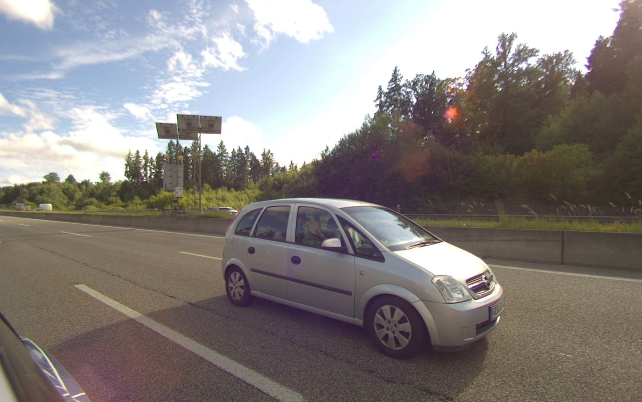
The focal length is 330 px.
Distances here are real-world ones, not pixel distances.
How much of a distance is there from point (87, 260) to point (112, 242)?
5542 millimetres

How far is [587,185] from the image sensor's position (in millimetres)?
27896

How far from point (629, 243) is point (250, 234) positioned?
837cm

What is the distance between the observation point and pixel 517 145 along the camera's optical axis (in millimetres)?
54268

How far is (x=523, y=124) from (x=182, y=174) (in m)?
57.3

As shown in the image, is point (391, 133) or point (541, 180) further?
point (391, 133)

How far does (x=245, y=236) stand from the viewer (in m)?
5.07

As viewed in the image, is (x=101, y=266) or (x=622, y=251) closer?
(x=622, y=251)

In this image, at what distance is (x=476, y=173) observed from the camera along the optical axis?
3321 cm

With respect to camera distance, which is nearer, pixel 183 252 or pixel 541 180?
pixel 183 252

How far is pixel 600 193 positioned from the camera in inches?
1038

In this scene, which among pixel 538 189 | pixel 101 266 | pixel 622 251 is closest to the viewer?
pixel 622 251

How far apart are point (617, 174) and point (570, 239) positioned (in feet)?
76.5

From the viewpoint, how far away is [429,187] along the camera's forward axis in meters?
35.6

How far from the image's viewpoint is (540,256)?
8.39 metres

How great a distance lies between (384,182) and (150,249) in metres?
32.2

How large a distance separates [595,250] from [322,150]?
3482cm

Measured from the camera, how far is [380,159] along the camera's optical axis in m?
34.8

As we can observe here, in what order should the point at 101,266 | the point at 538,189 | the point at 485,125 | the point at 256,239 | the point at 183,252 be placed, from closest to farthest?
the point at 256,239 < the point at 101,266 < the point at 183,252 < the point at 538,189 < the point at 485,125

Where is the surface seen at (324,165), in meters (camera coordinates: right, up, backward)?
(1.07, 4.10, -40.68)

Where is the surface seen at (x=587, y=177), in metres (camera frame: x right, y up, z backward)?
(23.21, 1.86, -28.55)

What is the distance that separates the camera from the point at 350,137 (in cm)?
3944

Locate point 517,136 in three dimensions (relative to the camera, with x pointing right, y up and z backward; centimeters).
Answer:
(3392, 1025, -5605)
